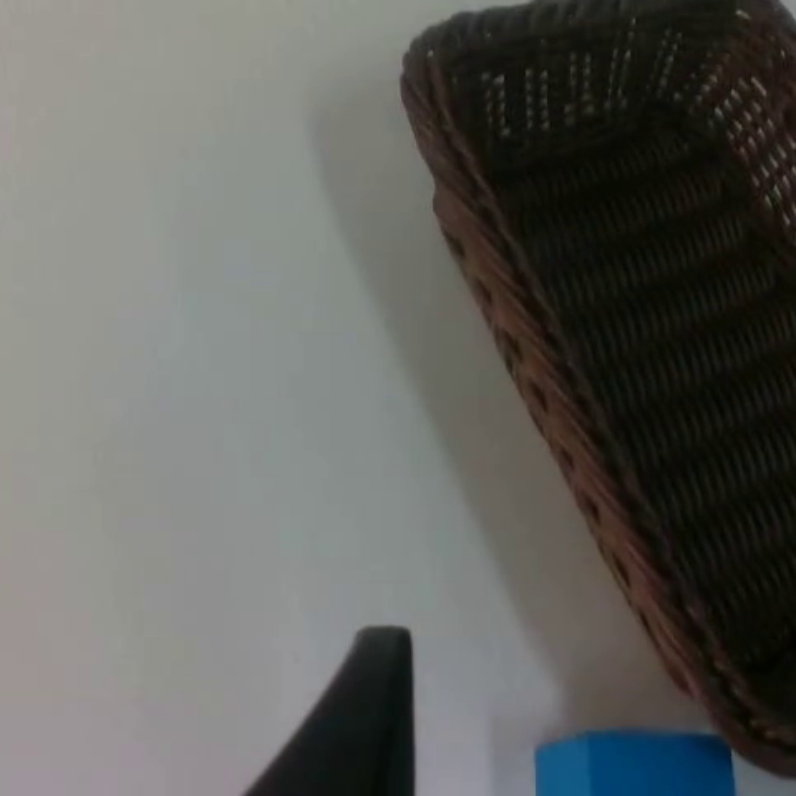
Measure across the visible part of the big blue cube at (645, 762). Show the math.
True size ≈ 6.7 cm
Opposite edges: (534, 762), (732, 762)
Apparent size = 732 − 534 = 198 px
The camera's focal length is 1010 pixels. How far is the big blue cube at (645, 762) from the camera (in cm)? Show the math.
Depth = focal length × true size ÷ apparent size = 1010 × 6.7 ÷ 198 = 34.2 cm
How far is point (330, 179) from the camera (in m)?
0.44
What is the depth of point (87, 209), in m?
0.40
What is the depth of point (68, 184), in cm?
40.5
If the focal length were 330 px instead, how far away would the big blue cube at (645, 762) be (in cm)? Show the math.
Depth = focal length × true size ÷ apparent size = 330 × 6.7 ÷ 198 = 11.2 cm
